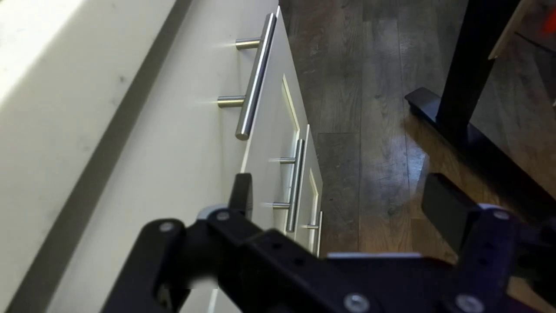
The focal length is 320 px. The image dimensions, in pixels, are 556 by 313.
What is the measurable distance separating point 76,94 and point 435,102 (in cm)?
109.4

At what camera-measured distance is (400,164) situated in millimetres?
1060

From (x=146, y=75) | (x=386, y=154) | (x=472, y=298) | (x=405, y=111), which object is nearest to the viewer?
(x=472, y=298)

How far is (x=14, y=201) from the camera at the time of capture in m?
0.104

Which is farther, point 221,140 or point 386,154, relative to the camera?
point 386,154

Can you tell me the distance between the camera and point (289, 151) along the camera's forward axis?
0.570 metres

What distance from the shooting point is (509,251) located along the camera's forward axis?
0.090 metres

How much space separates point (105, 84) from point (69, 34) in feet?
0.076

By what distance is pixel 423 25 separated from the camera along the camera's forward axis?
53.78 inches

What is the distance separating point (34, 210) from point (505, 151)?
119.8 cm

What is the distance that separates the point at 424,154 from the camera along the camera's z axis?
1.062 meters

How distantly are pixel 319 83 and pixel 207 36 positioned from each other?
3.638 feet

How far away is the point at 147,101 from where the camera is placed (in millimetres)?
188

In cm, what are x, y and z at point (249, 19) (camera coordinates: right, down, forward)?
(-3.4, -15.1, 35.0)

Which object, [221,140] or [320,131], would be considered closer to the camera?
[221,140]

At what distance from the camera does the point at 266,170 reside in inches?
16.60

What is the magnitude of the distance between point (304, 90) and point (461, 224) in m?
1.234

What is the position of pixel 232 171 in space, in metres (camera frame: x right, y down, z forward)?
(-0.046, 0.014, 0.310)

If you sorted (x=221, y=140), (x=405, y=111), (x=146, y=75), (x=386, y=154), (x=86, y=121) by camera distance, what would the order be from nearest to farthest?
(x=86, y=121)
(x=146, y=75)
(x=221, y=140)
(x=386, y=154)
(x=405, y=111)

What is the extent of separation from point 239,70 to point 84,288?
9.37 inches

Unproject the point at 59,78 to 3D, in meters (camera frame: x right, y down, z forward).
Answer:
(-0.082, -0.029, 0.119)

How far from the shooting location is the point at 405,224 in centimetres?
95.7

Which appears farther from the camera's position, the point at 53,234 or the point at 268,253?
the point at 53,234
